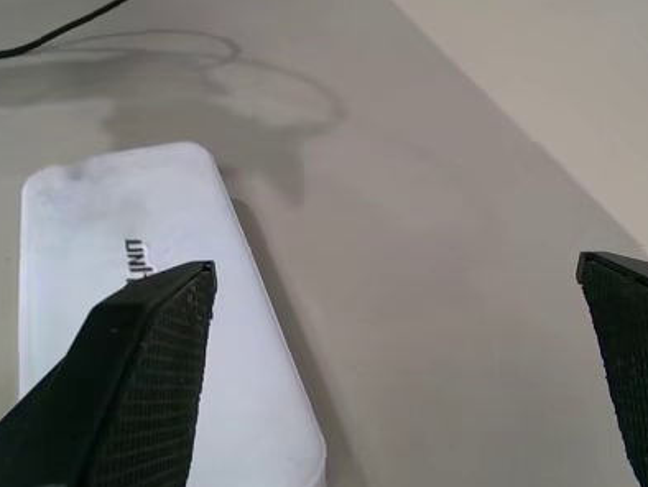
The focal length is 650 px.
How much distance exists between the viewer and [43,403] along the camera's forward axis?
0.213ft

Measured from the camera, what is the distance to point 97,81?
0.430 m

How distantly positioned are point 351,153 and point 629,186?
158 millimetres

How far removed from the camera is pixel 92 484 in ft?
0.197

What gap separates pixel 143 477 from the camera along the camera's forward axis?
7.1 centimetres

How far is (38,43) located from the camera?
468 mm

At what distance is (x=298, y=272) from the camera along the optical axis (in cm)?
29.4

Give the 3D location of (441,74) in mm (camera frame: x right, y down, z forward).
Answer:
(84, -120, 454)

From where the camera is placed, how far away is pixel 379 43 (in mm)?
490

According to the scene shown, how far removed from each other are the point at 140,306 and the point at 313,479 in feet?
0.448

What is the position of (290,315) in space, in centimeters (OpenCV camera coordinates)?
(-1.4, 3.0, 27.5)

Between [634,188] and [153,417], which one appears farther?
[634,188]

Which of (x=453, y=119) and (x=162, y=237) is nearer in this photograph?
(x=162, y=237)

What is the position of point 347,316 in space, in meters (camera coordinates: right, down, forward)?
(0.010, 0.031, 0.273)

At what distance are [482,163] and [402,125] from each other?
2.28 inches

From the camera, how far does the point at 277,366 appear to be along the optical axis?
8.97 inches

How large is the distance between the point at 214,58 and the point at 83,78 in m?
0.090

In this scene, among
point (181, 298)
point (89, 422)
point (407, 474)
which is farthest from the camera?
point (407, 474)

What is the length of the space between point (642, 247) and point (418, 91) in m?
0.184

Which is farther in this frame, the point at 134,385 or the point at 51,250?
the point at 51,250

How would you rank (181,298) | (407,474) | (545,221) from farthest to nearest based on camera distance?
(545,221), (407,474), (181,298)

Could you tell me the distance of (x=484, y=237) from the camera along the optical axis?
12.49 inches

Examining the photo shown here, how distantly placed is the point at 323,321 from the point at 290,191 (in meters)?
0.093
